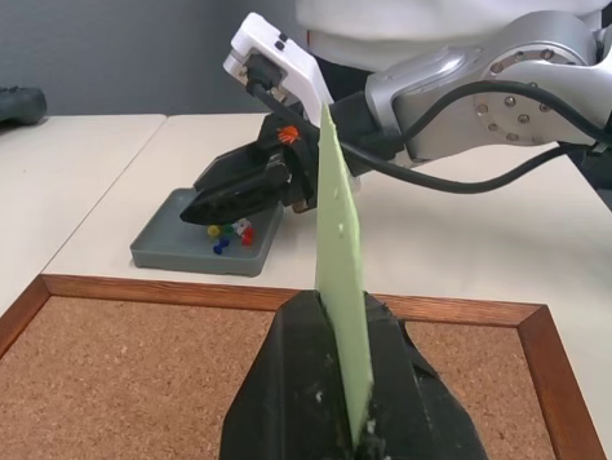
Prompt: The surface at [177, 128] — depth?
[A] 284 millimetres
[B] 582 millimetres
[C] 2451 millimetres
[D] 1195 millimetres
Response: B

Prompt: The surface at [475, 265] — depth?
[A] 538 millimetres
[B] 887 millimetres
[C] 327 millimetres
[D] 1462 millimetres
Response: C

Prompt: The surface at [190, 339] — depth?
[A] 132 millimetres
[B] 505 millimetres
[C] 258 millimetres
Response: C

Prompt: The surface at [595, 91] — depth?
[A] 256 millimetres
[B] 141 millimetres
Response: A

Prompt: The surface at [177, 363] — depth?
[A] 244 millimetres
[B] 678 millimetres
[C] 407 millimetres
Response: A

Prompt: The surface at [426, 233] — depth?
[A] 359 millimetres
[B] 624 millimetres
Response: A

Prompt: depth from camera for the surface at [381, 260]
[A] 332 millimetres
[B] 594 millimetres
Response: A

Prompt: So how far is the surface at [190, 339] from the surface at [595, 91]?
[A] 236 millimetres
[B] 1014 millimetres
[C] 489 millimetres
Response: A

